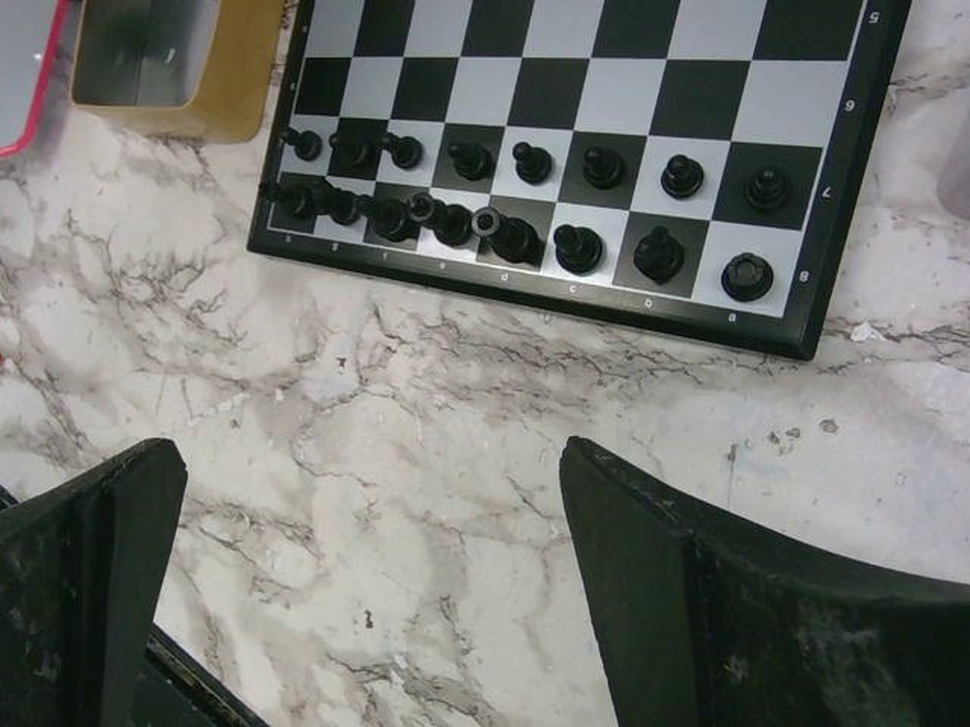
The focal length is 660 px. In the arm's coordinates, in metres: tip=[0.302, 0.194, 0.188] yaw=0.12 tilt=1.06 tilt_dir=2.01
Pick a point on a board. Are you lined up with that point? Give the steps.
Board: pixel (738, 84)
Where the gripper would land if lowered vertically: (566, 442)
Gap right in the image ~ 0.078 m
Gap up in the image ~ 0.140 m
Image right, in the arm's axes = (cos(yaw), sin(yaw)) = (cos(0.12), sin(0.12)) = (0.993, 0.120)
Image up, in the arm's axes = (-sin(yaw), cos(yaw)) = (-0.120, 0.993)
Move = gap right * image right + gap up * image up = 0.078 * (0.993, 0.120) + 0.140 * (-0.120, 0.993) = (0.061, 0.148) m
Goal = tip + move = (0.302, 0.194) + (0.061, 0.148) = (0.363, 0.342) m
Length of the move = sqrt(0.061**2 + 0.148**2) = 0.160 m
Lined up (within 0.02 m)? 0.160 >= 0.02, so no
